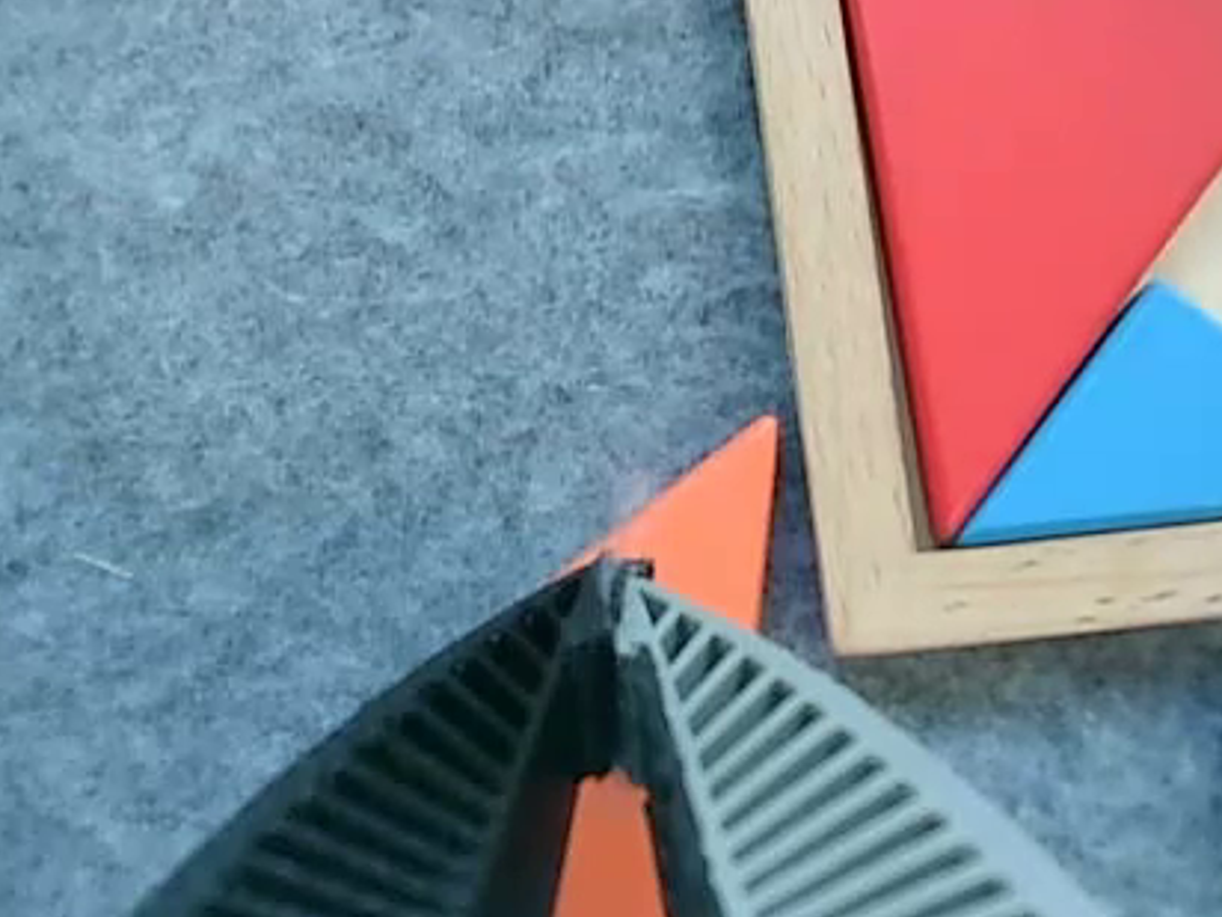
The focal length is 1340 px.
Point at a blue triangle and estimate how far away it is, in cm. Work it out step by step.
Location: (1184, 425)
Edge pixels: (1173, 293), (1197, 520)
Span in pixels = sqrt((1197 - 1173)**2 + (520 - 293)**2) = 228 px
Real span ~ 2.3 cm
Distance from the camera = focal length * real span / span in pixels = 1340 * 2.3 / 228 = 13.5 cm
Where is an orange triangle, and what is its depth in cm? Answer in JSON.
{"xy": [701, 535], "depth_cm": 13.4}
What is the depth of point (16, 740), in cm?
14.2
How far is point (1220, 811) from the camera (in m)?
0.135
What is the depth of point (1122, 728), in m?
0.137
